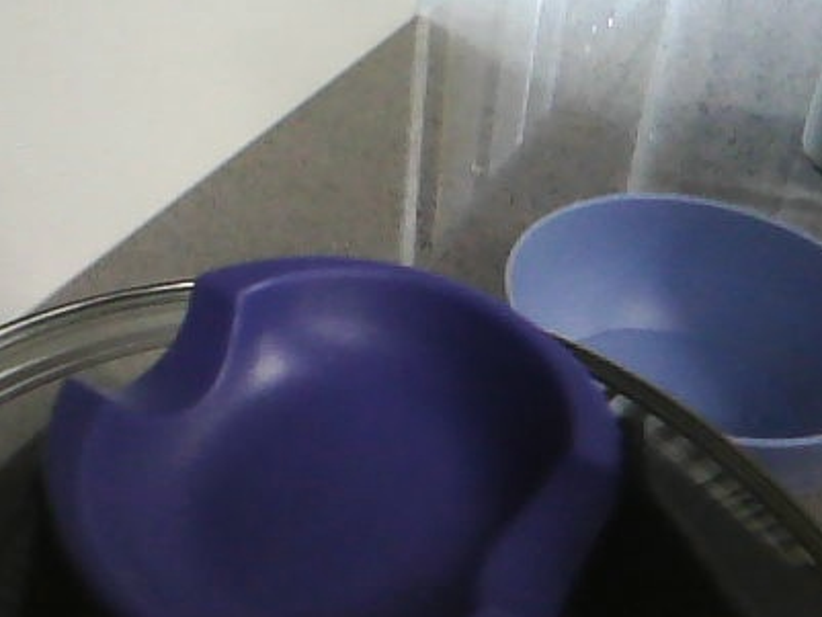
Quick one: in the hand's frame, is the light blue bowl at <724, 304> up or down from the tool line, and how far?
13.0 centimetres down
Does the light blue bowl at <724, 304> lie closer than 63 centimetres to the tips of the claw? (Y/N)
Y
